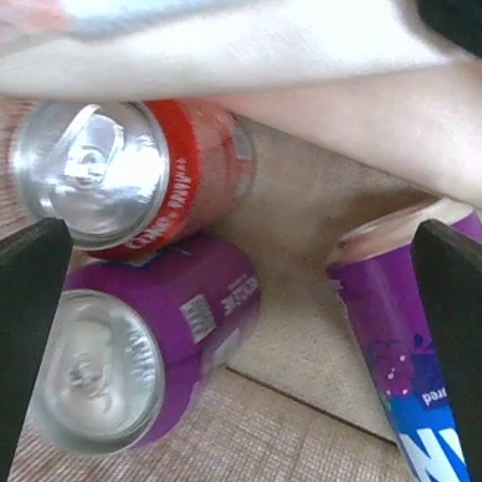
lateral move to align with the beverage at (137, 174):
3.3 centimetres left
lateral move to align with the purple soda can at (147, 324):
2.9 centimetres left
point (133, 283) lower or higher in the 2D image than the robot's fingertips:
lower
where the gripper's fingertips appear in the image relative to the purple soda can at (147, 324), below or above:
above
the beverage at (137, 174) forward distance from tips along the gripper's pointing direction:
3.1 centimetres
